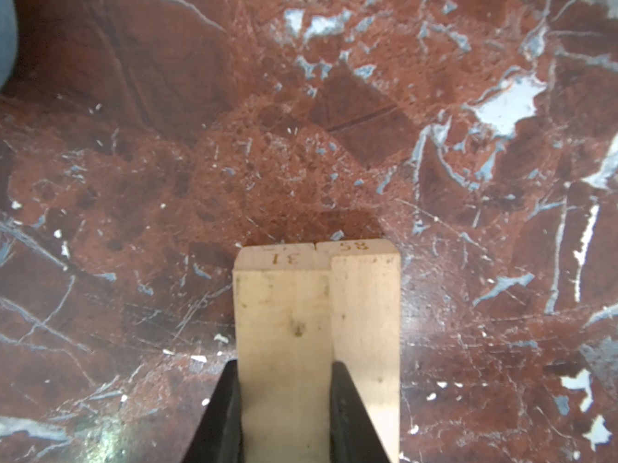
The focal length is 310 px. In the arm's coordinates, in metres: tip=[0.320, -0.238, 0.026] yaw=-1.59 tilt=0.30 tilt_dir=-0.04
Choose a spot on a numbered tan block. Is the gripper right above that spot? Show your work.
Numbered tan block: pixel (280, 312)
Where the gripper would land: (292, 385)
Error right in the picture ≈ -0.004 m
Error up in the picture ≈ 0.027 m
Picture right, in the arm's axes = (cos(yaw), sin(yaw)) = (cos(-1.59), sin(-1.59)) = (-0.019, -1.000)
Picture up, in the arm's axes = (-sin(yaw), cos(yaw)) = (1.000, -0.019)
Move = error right * picture right + error up * picture up = -0.004 * (-0.019, -1.000) + 0.027 * (1.000, -0.019) = (0.027, 0.003) m
New position = tip + move = (0.320, -0.238) + (0.027, 0.003) = (0.347, -0.235) m
Length of the move = sqrt(0.027^2 + 0.003^2) = 0.027 m
Lined up (within 0.02 m)? 0.027 >= 0.02, so no
